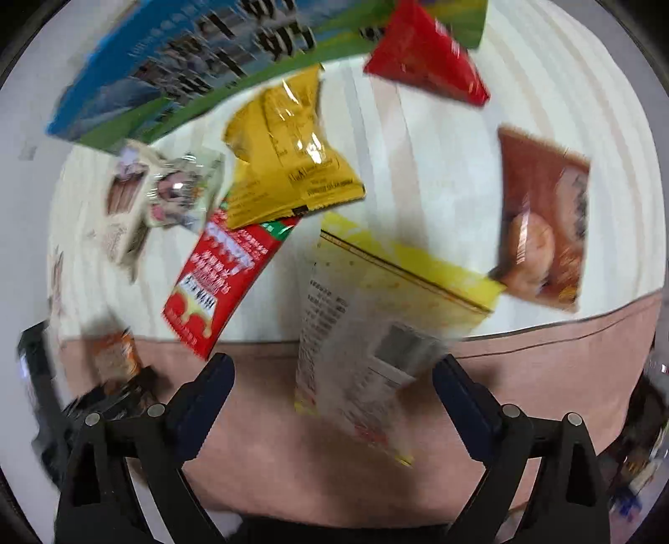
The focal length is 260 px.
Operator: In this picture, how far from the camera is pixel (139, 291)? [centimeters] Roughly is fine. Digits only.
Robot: 19
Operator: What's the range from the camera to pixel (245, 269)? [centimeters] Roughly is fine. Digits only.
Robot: 16
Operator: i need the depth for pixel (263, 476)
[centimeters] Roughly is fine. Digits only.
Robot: 18
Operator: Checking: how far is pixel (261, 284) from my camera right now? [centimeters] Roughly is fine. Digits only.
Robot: 16
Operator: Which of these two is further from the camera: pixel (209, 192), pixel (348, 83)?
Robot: pixel (209, 192)
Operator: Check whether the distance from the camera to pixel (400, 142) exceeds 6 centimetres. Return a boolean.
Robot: True
